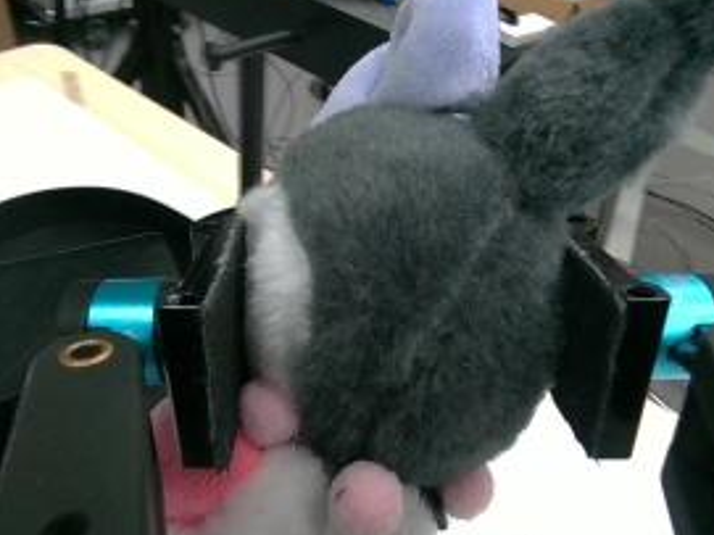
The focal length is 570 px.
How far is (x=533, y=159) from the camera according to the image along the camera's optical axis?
0.086 meters

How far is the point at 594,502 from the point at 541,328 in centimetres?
24.2

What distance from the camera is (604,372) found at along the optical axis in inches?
3.31

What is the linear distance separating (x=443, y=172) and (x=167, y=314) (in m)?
0.044

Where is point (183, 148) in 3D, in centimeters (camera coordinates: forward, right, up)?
(45.8, -14.0, 9.5)

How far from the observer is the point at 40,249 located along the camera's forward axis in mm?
339

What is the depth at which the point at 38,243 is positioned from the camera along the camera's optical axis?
0.341 m

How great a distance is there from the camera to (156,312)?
0.082 meters

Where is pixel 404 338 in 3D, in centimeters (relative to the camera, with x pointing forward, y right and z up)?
(8.5, 0.7, -1.1)

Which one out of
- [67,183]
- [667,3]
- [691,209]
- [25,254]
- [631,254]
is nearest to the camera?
[667,3]

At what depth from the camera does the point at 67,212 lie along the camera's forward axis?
0.355 meters

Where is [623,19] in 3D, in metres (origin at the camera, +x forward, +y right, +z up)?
(0.083, 0.038, 0.035)

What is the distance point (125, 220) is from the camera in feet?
1.198

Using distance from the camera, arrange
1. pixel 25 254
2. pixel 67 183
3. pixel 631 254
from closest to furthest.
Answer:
1. pixel 25 254
2. pixel 67 183
3. pixel 631 254

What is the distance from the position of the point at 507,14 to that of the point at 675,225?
76.5 centimetres

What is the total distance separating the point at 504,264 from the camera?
8.7 centimetres

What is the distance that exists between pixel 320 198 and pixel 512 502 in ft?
0.799

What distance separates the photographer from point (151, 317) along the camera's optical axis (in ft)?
0.271

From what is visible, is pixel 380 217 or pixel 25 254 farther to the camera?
pixel 25 254

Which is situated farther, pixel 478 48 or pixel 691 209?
pixel 691 209

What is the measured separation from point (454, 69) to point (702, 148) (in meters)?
2.306

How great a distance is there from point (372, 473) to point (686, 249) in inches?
68.84
